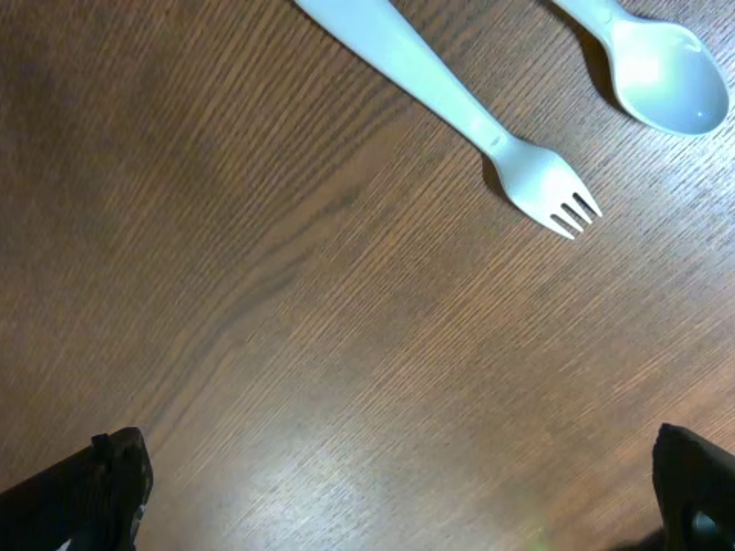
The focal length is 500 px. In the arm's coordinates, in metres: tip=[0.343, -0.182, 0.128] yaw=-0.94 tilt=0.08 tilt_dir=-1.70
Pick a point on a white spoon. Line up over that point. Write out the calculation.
White spoon: at (666, 77)
Spot straight below the gripper: (373, 208)
Gap right in the image: about 0.111 m
Gap up in the image: about 0.055 m
Image right, in the arm's axes = (cos(yaw), sin(yaw)) = (cos(-0.94), sin(-0.94)) = (0.590, -0.808)
Image up, in the arm's axes = (-sin(yaw), cos(yaw)) = (0.808, 0.590)
Move = gap right * image right + gap up * image up = 0.111 * (0.590, -0.808) + 0.055 * (0.808, 0.590) = (0.110, -0.057) m
New position = tip + move = (0.343, -0.182) + (0.110, -0.057) = (0.453, -0.239) m
Distance to move = sqrt(0.110^2 + (-0.057)^2) = 0.124 m
Lined up to begin with (within 0.02 m)? 0.124 >= 0.02, so no
